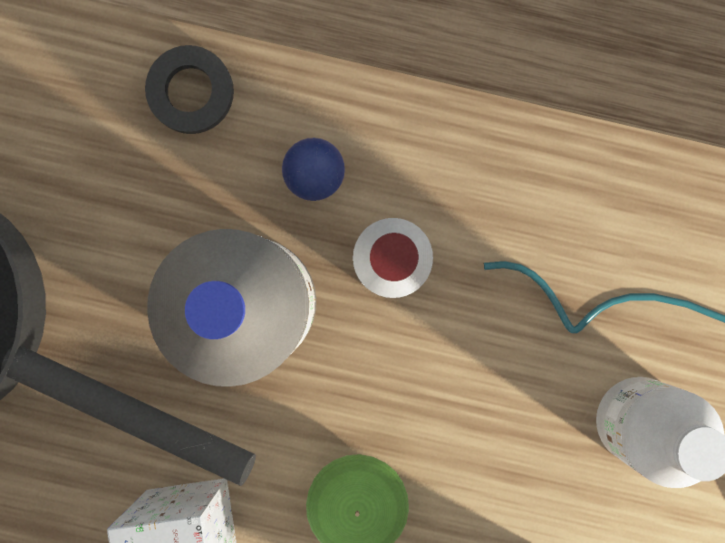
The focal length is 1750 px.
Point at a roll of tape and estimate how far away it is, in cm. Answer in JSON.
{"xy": [163, 79], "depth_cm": 118.6}
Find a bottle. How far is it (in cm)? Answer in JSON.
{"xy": [392, 257], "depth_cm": 106.8}
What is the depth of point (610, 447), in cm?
116.2
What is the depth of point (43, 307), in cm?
119.2
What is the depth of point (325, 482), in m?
1.152
